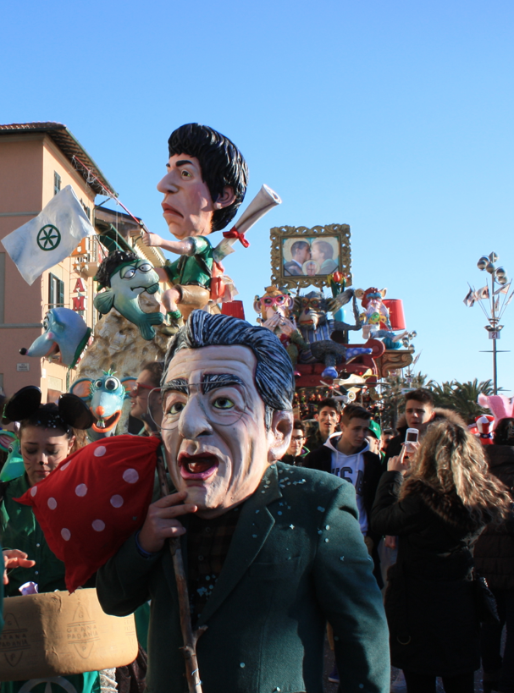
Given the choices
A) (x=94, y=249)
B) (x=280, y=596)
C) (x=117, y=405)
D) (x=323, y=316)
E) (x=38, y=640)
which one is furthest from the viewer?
(x=94, y=249)

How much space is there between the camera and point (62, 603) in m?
2.25

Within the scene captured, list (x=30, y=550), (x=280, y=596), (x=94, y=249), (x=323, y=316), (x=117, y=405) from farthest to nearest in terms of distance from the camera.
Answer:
1. (x=94, y=249)
2. (x=323, y=316)
3. (x=117, y=405)
4. (x=30, y=550)
5. (x=280, y=596)

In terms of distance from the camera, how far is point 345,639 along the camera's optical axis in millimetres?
1849

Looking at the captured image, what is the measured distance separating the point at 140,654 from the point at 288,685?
1.82 meters

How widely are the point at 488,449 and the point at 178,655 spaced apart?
3.69 metres

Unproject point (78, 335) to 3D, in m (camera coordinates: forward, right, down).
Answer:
(4.82, -1.21, -0.07)

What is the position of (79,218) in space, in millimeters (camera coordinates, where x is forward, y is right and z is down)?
(4337, -1083, -779)

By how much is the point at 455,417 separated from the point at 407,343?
18.0m

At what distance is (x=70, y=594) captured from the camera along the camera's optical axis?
222 centimetres

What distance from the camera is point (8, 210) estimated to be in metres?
22.3

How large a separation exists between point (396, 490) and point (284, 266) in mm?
22465

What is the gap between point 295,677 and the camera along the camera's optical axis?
5.93 feet

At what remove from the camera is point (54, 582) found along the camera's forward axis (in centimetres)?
276

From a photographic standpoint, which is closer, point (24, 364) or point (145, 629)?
point (145, 629)

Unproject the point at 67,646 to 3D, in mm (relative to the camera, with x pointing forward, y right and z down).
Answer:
(2239, -597, 943)

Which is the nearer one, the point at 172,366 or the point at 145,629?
the point at 172,366

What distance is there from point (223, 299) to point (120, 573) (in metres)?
2.95

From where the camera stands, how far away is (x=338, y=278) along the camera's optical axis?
72.5 ft

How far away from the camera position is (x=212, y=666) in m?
1.80

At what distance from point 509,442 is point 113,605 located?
12.1ft

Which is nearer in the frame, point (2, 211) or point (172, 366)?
point (172, 366)

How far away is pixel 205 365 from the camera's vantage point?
6.68 feet
